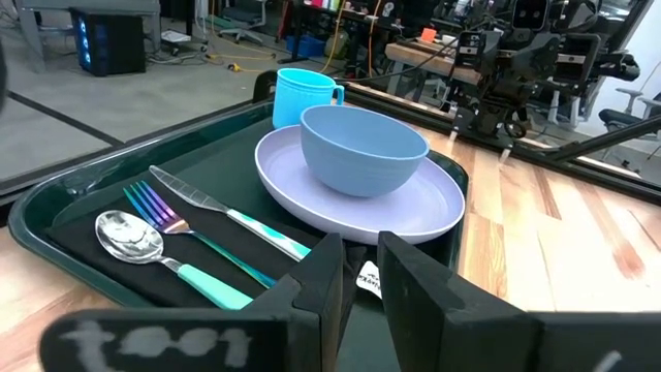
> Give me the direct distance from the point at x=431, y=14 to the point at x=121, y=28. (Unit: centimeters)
It comes to 282.2 cm.
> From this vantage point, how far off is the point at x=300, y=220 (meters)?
Around 0.354 m.
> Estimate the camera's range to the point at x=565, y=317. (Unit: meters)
Maybe 0.036 m.
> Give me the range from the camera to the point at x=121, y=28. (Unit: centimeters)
Somewhere near 292.0 cm.
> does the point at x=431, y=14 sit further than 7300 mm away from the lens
no
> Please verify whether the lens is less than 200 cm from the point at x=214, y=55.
no
